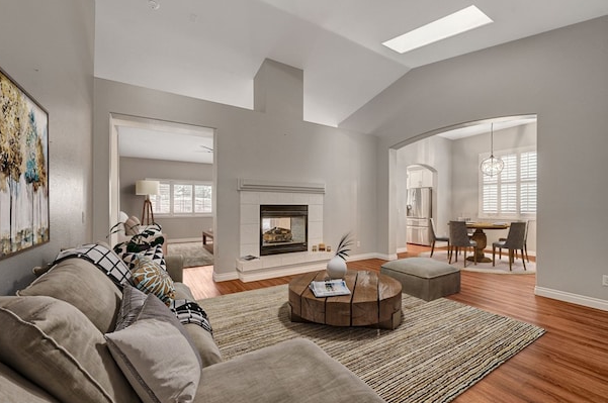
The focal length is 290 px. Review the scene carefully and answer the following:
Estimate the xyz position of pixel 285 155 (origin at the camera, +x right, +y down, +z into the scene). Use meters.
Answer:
(-0.31, -0.80, 4.98)

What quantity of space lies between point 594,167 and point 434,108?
236cm

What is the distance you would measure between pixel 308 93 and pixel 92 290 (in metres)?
5.06

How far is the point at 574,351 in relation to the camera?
88.0 inches

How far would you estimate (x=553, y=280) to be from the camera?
3.54m

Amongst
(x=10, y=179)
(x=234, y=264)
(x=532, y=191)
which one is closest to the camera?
(x=10, y=179)

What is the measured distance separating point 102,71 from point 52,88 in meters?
3.24

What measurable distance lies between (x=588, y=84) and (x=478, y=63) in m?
1.36

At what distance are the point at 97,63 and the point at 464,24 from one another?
525cm

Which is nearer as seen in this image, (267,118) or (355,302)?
(355,302)

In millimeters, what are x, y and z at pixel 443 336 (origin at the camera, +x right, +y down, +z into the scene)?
(1202, 1166, 2425)

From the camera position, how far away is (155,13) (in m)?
3.57

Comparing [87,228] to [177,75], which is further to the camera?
[177,75]

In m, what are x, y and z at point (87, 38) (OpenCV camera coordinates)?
(-2.22, -1.67, 3.01)

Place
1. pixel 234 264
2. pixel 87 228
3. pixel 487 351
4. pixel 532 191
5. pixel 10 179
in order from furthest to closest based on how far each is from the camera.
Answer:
pixel 532 191, pixel 234 264, pixel 87 228, pixel 487 351, pixel 10 179

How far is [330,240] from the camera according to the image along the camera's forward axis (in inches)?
221

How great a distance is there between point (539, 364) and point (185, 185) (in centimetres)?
938

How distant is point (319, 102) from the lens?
5.84 metres

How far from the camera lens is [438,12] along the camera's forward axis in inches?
137

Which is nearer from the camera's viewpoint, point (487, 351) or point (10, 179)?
point (10, 179)

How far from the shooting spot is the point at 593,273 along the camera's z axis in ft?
10.7

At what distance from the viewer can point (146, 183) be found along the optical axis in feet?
26.7

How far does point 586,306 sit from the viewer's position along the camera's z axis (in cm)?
325
